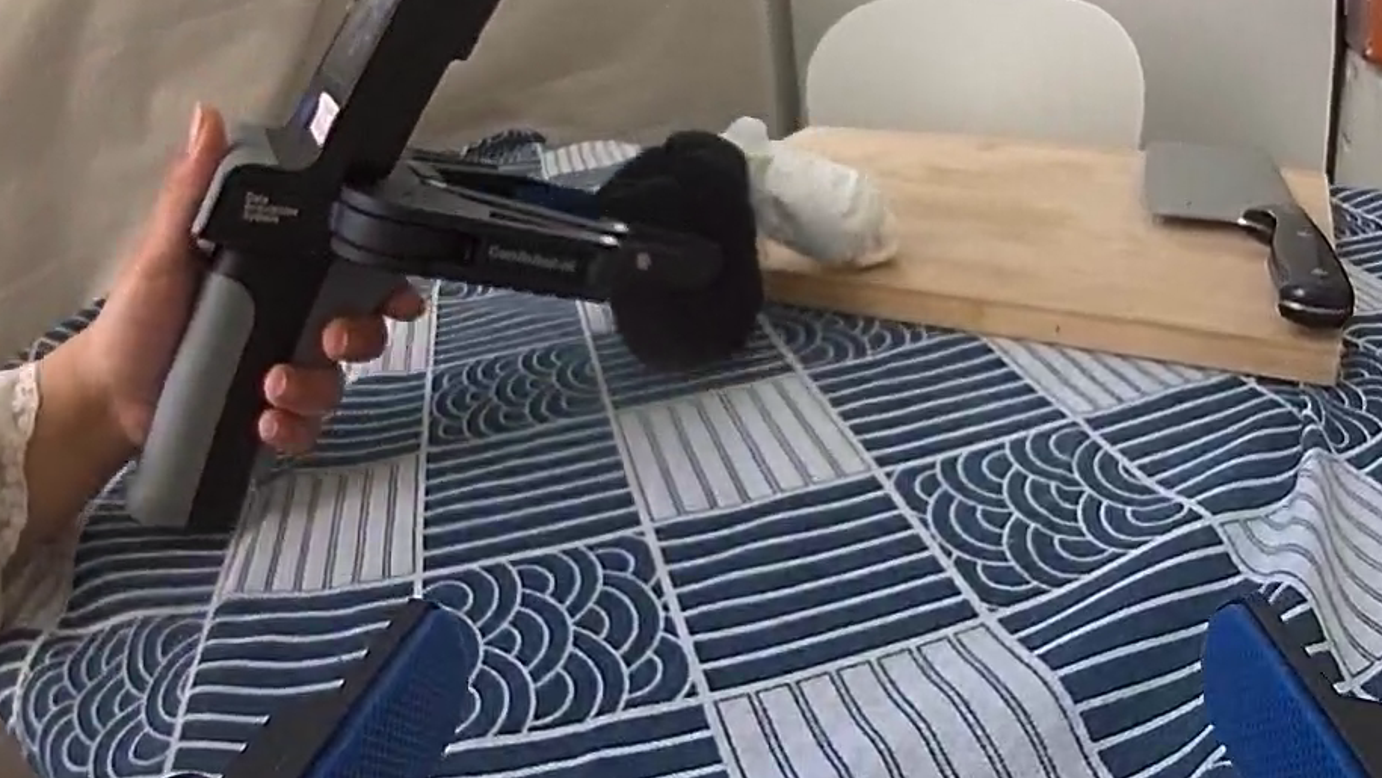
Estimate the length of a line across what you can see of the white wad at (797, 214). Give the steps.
Physical span ≈ 4.0 cm
Opposite edges: (782, 246), (826, 158)
Span in the image = √((826 - 782)² + (246 - 158)²) = 98 px
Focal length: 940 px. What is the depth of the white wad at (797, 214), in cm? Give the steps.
Distance = focal length × physical span / span in the image = 940 × 4.0 / 98 = 38.4 cm
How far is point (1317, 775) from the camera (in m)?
0.078
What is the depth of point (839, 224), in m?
0.371
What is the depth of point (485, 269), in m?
0.265
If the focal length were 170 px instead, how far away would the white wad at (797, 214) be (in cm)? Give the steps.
Distance = focal length × physical span / span in the image = 170 × 4.0 / 98 = 6.9 cm
